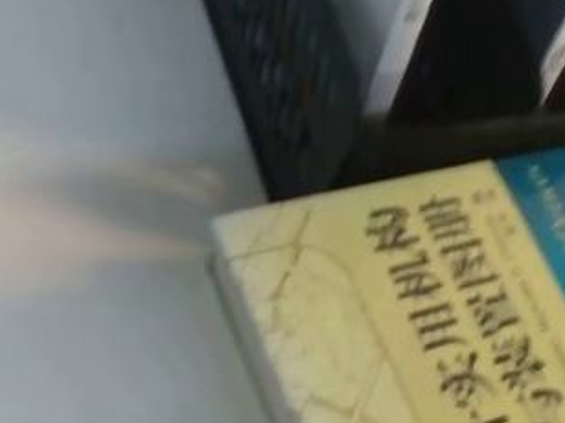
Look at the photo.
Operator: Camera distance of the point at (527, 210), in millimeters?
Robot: Approximately 405 millimeters.
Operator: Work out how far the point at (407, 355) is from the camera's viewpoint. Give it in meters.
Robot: I'd say 0.356 meters.
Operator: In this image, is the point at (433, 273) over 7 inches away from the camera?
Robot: Yes.
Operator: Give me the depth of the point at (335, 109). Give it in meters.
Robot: Close to 0.425 meters.
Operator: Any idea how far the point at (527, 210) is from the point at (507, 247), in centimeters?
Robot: Roughly 2.1 centimeters in a straight line.
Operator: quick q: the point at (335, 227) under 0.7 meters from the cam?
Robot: Yes.
